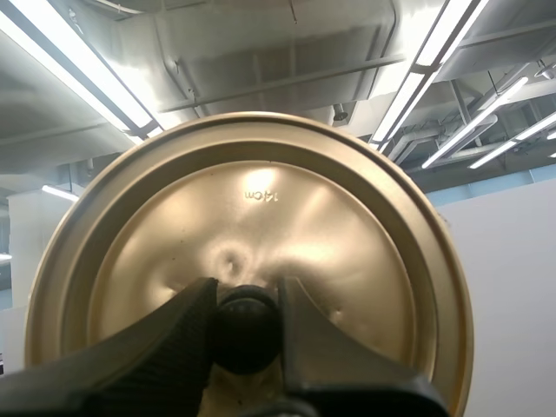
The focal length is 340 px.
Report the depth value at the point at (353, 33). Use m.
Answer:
1.958
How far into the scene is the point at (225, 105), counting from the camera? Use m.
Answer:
2.469
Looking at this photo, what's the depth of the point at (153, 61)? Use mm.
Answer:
1909
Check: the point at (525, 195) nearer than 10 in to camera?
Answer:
no
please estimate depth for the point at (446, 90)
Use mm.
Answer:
4001
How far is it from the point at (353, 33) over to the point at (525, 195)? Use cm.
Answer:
169.1
